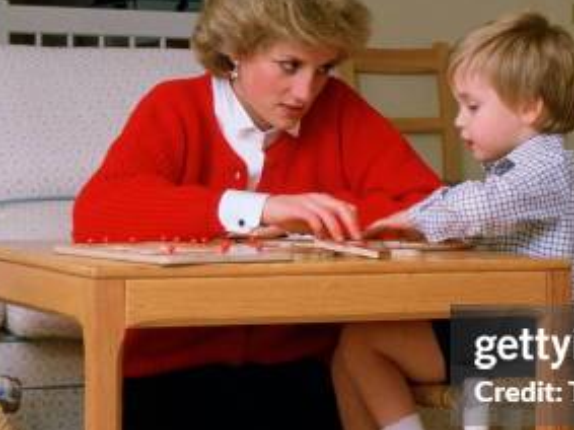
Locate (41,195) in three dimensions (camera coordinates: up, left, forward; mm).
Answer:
(38, 481, 3348)

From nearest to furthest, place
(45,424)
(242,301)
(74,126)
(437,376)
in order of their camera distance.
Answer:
1. (242,301)
2. (437,376)
3. (45,424)
4. (74,126)

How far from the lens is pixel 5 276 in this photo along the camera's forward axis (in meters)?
2.31

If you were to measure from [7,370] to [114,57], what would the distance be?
0.95 metres

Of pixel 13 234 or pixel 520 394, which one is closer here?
pixel 520 394

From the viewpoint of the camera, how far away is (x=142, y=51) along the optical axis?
3645 mm

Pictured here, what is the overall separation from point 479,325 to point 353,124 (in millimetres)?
536

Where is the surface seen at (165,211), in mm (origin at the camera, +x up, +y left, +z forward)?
(4, 172, 2413)

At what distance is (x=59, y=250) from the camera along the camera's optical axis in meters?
2.22

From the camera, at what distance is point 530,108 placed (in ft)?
7.99

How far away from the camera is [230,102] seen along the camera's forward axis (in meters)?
2.61

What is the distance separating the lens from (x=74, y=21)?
5279mm

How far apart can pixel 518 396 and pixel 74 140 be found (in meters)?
1.39

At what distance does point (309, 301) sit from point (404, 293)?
0.13 metres

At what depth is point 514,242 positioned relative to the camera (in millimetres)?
2419

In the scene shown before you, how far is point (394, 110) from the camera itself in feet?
20.3

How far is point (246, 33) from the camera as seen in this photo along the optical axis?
246 centimetres

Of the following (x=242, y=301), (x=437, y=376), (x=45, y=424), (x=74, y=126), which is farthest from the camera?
(x=74, y=126)

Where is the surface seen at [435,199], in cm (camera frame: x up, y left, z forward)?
(2, -21, 243)

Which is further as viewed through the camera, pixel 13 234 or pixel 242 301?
pixel 13 234

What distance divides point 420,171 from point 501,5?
3765mm

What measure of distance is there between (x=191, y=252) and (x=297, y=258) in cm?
13

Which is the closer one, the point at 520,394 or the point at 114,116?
the point at 520,394
